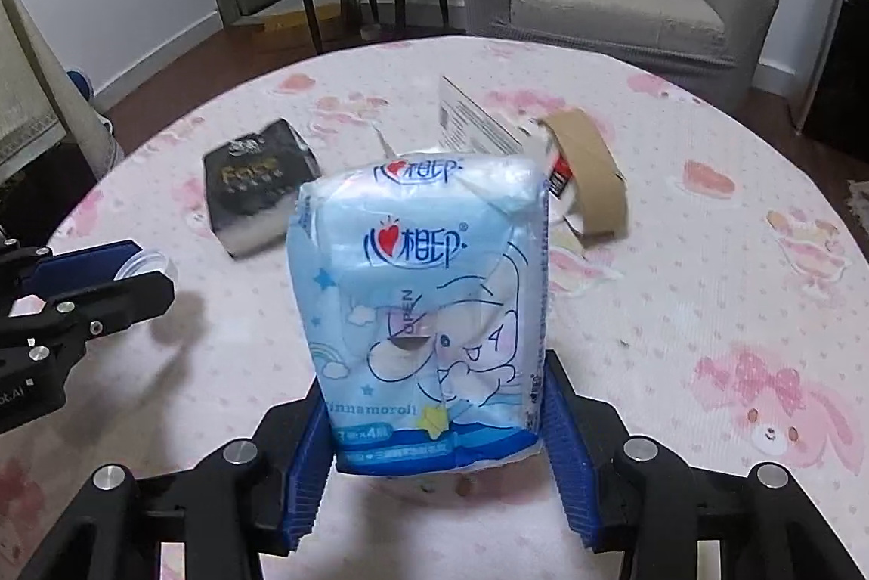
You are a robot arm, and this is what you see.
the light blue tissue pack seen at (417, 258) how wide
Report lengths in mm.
53 mm

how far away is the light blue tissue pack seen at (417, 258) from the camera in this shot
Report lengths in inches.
3.7 in

